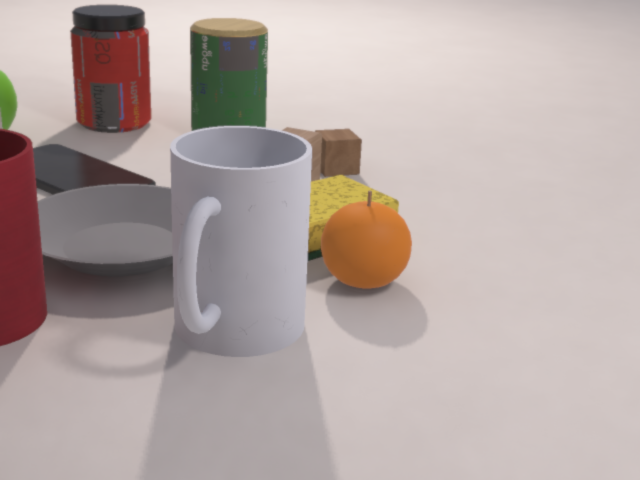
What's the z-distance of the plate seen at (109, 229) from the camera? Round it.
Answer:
65 centimeters
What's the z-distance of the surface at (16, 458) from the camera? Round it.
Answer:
42 centimeters
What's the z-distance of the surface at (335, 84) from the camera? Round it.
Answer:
110 centimeters
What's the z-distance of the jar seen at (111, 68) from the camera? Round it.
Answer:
85 centimeters
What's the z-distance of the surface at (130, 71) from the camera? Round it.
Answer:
86 centimeters
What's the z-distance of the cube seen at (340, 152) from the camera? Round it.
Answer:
79 centimeters
